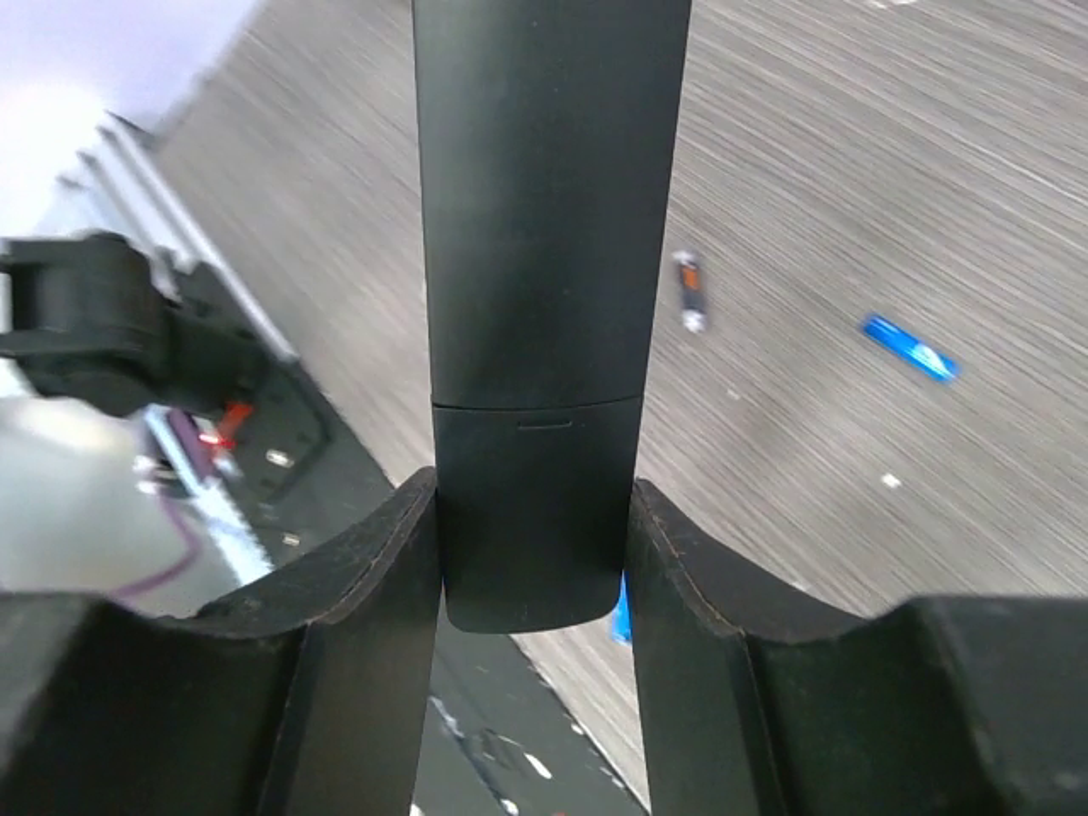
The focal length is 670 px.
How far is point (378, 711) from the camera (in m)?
0.09
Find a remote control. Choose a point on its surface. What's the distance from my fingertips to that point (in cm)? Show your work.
Where the fingertips would meet: pixel (534, 488), depth ≈ 14.9 cm
Remote control: pixel (548, 255), depth ≈ 10.0 cm
Ahead = object depth − fingertip depth = 10.0 − 14.9 = -4.9 cm
Right of the fingertips ≈ 0.3 cm
Down from the fingertips ≈ -4.1 cm
Total distance = √(ahead² + right² + down²) = √((-4.9)² + 0.3² + (-4.1)²) = 6.4 cm
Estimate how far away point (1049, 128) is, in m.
0.29
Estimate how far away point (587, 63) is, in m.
0.09
